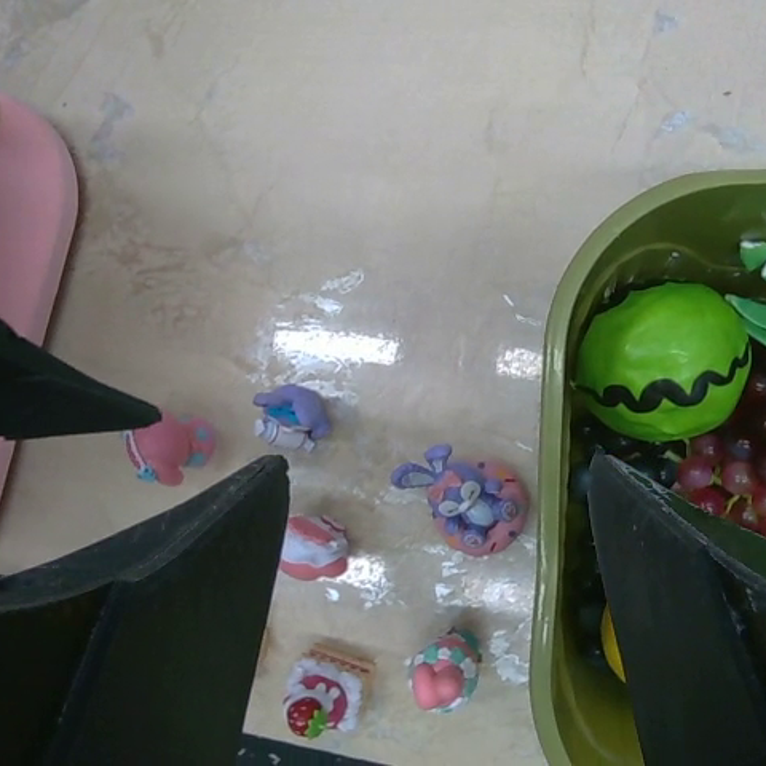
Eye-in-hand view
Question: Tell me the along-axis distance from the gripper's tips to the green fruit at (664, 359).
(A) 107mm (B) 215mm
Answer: A

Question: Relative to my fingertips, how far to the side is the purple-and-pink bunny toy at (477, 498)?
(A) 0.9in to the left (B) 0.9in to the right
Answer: B

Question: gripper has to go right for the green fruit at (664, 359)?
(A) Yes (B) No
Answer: A

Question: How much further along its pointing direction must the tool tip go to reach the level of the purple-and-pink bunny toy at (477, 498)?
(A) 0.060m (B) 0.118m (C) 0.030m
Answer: B

